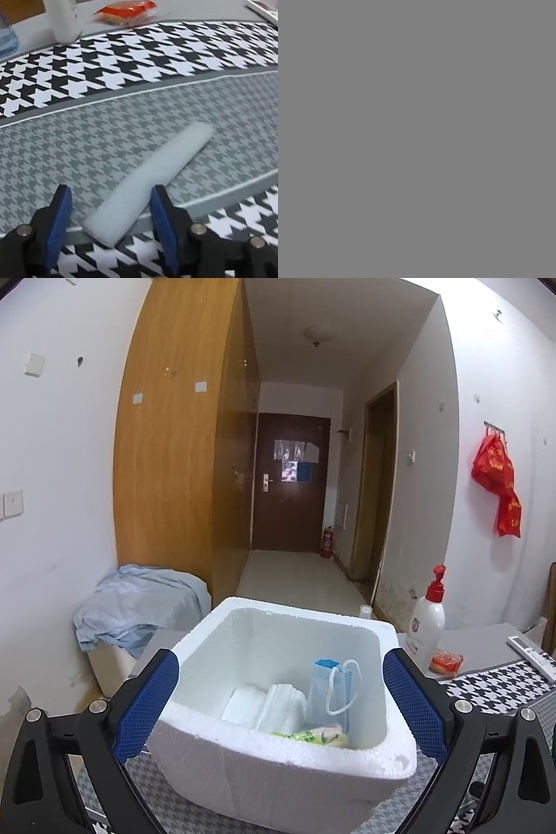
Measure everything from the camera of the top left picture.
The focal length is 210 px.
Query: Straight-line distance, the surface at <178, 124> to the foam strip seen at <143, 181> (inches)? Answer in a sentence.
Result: The real-world distance between the surface at <178, 124> and the foam strip seen at <143, 181> is approximately 2.3 in.
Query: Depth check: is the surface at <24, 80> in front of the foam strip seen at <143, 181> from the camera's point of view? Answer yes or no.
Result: No.
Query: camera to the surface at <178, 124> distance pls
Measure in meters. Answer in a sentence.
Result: The camera sees the surface at <178, 124> at a depth of 0.162 m.
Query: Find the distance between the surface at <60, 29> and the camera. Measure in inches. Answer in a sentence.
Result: From the lens, the surface at <60, 29> is about 8.7 in away.
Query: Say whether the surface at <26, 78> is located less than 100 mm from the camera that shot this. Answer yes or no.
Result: No.
